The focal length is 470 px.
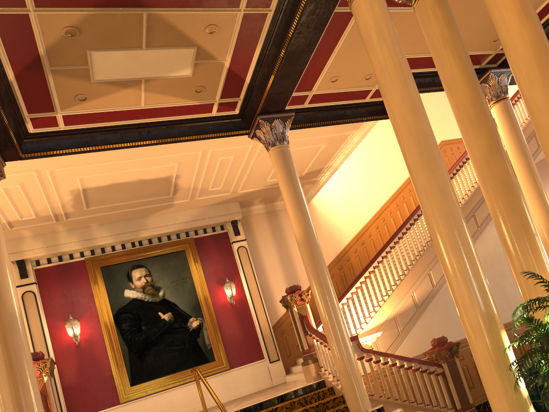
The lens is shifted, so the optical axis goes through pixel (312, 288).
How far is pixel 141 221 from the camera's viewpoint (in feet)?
36.4

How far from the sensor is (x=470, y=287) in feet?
14.1

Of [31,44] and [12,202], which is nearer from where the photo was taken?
[31,44]

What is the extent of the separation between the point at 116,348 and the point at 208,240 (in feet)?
11.2

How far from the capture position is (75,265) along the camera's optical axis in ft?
35.2

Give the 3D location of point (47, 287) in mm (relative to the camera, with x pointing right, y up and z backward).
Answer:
(-5891, 29, -10410)

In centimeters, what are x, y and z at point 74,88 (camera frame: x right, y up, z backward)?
(-309, 259, -600)

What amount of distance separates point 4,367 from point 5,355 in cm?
316

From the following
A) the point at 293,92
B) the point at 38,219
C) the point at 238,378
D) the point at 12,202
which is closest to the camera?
the point at 293,92

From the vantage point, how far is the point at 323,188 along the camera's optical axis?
45.2 feet

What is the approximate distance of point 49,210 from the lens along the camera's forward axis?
928cm

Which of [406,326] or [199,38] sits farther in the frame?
[406,326]

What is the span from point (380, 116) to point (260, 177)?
10.8 feet

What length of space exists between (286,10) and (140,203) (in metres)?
5.90

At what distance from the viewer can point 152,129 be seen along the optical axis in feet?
24.0

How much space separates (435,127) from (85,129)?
12122 millimetres

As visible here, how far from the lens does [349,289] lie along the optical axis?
8931 millimetres

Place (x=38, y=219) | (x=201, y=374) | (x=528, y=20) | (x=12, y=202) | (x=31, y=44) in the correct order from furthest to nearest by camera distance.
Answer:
(x=38, y=219) > (x=12, y=202) > (x=201, y=374) > (x=31, y=44) > (x=528, y=20)

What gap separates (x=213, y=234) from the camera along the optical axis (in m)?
12.0

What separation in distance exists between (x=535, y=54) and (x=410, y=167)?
139 cm

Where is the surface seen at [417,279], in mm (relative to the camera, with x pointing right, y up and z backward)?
(2167, 202, -9527)

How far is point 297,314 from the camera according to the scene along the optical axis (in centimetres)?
839

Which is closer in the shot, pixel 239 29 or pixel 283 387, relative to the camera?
pixel 239 29
